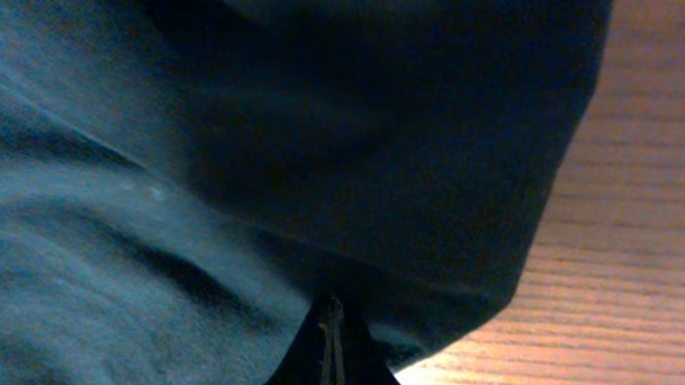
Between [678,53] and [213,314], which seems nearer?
[678,53]

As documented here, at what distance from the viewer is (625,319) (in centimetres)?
9.6

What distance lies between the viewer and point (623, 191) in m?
0.083

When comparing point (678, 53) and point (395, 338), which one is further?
point (395, 338)

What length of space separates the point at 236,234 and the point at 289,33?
0.048 meters

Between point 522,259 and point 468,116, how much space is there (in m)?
0.038

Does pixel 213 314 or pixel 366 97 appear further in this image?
pixel 213 314

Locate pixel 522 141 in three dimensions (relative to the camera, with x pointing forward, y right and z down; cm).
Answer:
(7.8, 3.8, -1.1)

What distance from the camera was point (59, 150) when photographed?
0.082 metres

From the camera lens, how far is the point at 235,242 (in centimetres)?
9.0

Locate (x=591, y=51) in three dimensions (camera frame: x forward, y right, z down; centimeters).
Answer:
(7.2, 4.8, -2.7)

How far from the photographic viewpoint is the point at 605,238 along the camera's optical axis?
8.7cm

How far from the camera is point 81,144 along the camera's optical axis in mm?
82

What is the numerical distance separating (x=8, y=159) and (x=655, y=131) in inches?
5.68

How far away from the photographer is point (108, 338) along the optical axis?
10.2 centimetres

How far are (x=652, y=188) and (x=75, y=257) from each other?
14.0cm

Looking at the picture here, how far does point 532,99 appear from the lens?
0.245ft

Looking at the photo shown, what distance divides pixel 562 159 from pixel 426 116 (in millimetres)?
32

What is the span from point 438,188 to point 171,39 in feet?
0.212

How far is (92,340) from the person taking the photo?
0.103m

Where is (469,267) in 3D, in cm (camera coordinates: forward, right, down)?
(8.8, 3.1, 1.8)
